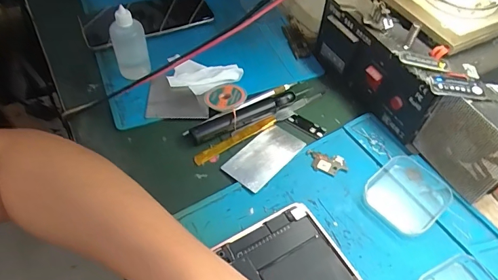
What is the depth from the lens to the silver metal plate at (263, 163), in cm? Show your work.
Edge pixels: (237, 181), (288, 132)
Real size parallel to the image plane ≈ 7.0 cm
Size in pixels = √((288 - 237)² + (181 - 132)²) = 71 px
Focal length ≈ 380 px
Depth = focal length · real size / size in pixels = 380 · 7.0 / 71 = 37.5 cm
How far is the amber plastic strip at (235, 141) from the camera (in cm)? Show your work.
Edge pixels: (194, 162), (275, 116)
Real size parallel to the image plane ≈ 9.5 cm
Size in pixels = √((275 - 194)² + (162 - 116)²) = 93 px
Depth = focal length · real size / size in pixels = 380 · 9.5 / 93 = 38.8 cm
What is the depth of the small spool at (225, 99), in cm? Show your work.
Edge pixels: (206, 104), (245, 91)
Real size parallel to the image plane ≈ 4.5 cm
Size in pixels = √((245 - 206)² + (104 - 91)²) = 41 px
Depth = focal length · real size / size in pixels = 380 · 4.5 / 41 = 41.7 cm
